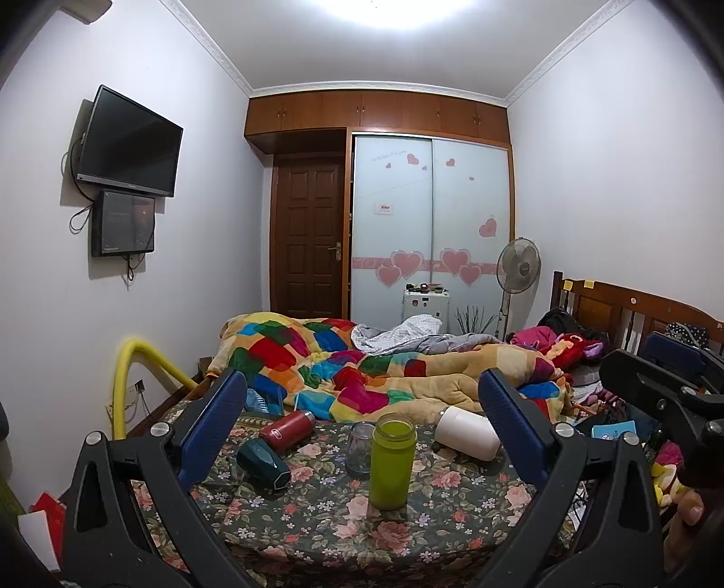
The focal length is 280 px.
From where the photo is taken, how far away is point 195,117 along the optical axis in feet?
4.55

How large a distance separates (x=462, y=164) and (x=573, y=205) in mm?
1136

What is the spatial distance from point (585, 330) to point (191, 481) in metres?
1.63

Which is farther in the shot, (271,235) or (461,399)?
(271,235)

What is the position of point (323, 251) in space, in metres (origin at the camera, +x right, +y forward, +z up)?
(-0.431, 2.999, 0.440)

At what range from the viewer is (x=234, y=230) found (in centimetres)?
229.9

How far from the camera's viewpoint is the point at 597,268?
1.20 metres

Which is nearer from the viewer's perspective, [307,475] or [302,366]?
[307,475]

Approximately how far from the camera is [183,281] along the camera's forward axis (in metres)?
1.56

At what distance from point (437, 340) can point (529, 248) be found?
129.8 cm

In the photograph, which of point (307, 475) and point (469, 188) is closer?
point (307, 475)

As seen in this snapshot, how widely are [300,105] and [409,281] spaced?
1967 millimetres

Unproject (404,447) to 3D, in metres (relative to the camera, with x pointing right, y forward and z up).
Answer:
(0.054, 0.321, -0.203)

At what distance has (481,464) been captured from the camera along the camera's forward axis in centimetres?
43.5

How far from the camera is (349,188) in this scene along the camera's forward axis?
7.540 ft

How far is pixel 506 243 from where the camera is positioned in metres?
2.33

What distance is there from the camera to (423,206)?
232.7 centimetres
